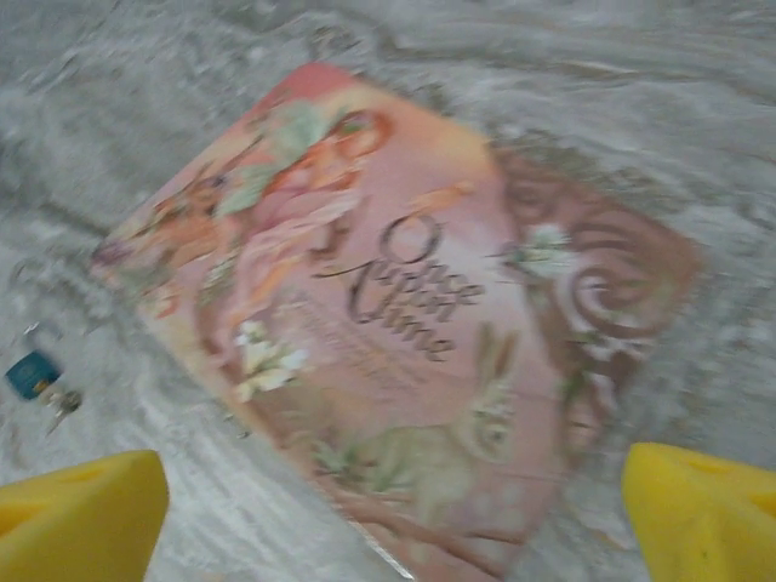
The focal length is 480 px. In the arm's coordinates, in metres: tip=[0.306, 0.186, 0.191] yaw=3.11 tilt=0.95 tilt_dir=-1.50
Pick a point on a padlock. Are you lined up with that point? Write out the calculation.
Padlock: pixel (33, 375)
Spot straight below the gripper: (431, 506)
Gap right in the picture ~ -0.264 m
Gap up in the picture ~ 0.090 m
Picture right, in the arm's axes = (cos(yaw), sin(yaw)) = (cos(3.11), sin(3.11)) = (-1.000, 0.032)
Picture up, in the arm's axes = (-sin(yaw), cos(yaw)) = (-0.032, -1.000)
Move = gap right * picture right + gap up * picture up = -0.264 * (-1.000, 0.032) + 0.090 * (-0.032, -1.000) = (0.261, -0.098) m
New position = tip + move = (0.306, 0.186) + (0.261, -0.098) = (0.567, 0.088) m
Distance to move = sqrt(0.261**2 + (-0.098)**2) = 0.279 m
Lined up (within 0.02 m)? 0.279 >= 0.02, so no
